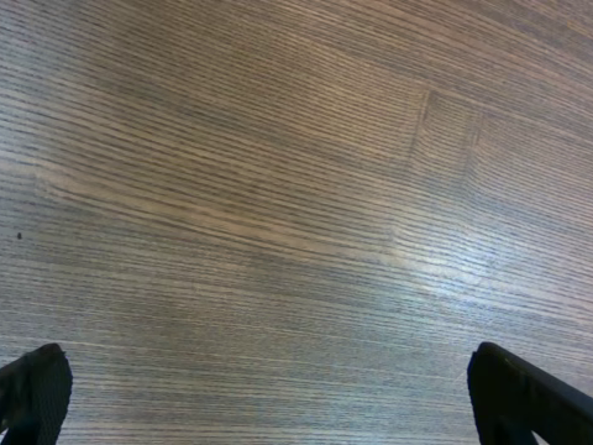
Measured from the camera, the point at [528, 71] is 0.232 m away.
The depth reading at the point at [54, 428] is 0.086 m.
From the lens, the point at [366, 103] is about 0.199 m away.
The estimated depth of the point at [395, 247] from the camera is 0.211 m.
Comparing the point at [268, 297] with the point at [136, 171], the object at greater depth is the point at [268, 297].
